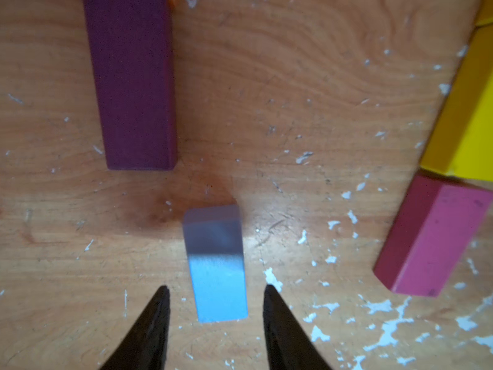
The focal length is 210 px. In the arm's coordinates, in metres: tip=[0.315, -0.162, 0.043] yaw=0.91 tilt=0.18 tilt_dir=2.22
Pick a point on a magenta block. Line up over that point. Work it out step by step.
Magenta block: pixel (443, 208)
Spot straight below the gripper: (215, 284)
Gap right in the picture ≈ 0.112 m
Gap up in the picture ≈ 0.032 m
Picture right, in the arm's axes = (cos(yaw), sin(yaw)) = (cos(0.91), sin(0.91)) = (0.614, 0.790)
Picture up, in the arm's axes = (-sin(yaw), cos(yaw)) = (-0.790, 0.614)
Move = gap right × picture right + gap up × picture up = 0.112 × (0.614, 0.790) + 0.032 × (-0.790, 0.614) = (0.043, 0.108) m
New position = tip + move = (0.315, -0.162) + (0.043, 0.108) = (0.358, -0.054) m
Length of the move = √(0.043² + 0.108²) = 0.116 m
Lined up already (within 0.02 m)? 0.116 ≥ 0.02, so no
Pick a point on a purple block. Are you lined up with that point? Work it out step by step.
Purple block: pixel (129, 27)
Spot straight below the gripper: (215, 284)
Gap right in the picture ≈ -0.030 m
Gap up in the picture ≈ 0.104 m
Picture right, in the arm's axes = (cos(yaw), sin(yaw)) = (cos(0.91), sin(0.91)) = (0.614, 0.790)
Picture up, in the arm's axes = (-sin(yaw), cos(yaw)) = (-0.790, 0.614)
Move = gap right × picture right + gap up × picture up = -0.030 × (0.614, 0.790) + 0.104 × (-0.790, 0.614) = (-0.101, 0.040) m
New position = tip + move = (0.315, -0.162) + (-0.101, 0.040) = (0.214, -0.122) m
Length of the move = √((-0.101)² + 0.040²) = 0.109 m
Lined up (within 0.02 m)? 0.109 ≥ 0.02, so no
